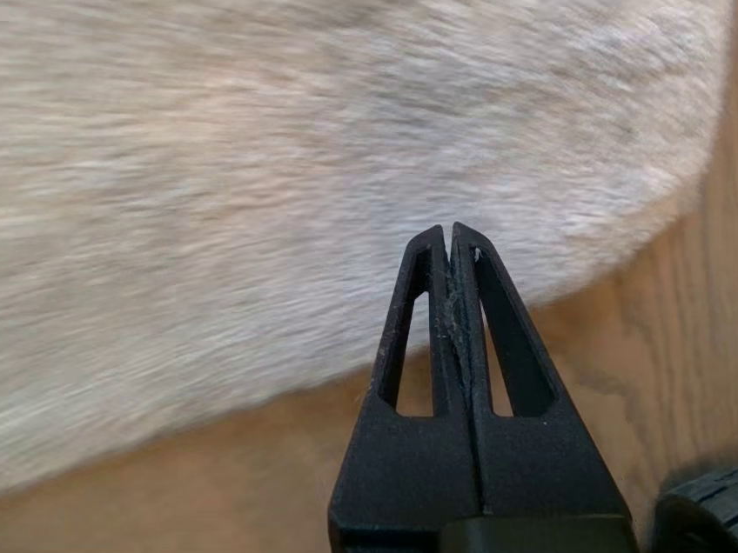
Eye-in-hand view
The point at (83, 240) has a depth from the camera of 203 mm.
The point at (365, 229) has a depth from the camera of 224 mm.
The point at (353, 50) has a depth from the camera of 194 mm.
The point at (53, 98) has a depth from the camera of 179 mm.
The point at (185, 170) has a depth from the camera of 199 mm.
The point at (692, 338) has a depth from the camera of 352 mm.
